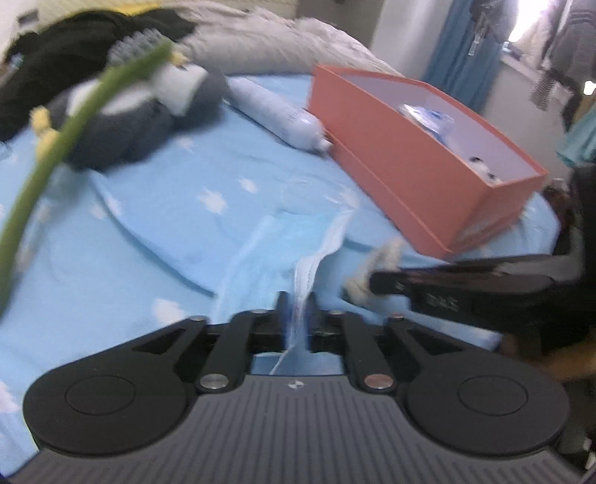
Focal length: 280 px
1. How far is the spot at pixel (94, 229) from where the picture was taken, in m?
0.240 metres
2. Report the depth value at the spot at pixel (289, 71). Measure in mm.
652 millimetres
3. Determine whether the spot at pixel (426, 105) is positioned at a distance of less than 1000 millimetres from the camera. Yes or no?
Yes
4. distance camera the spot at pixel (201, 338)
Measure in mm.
84 millimetres
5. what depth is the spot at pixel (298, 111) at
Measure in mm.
404 millimetres
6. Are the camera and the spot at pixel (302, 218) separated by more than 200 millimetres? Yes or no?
Yes
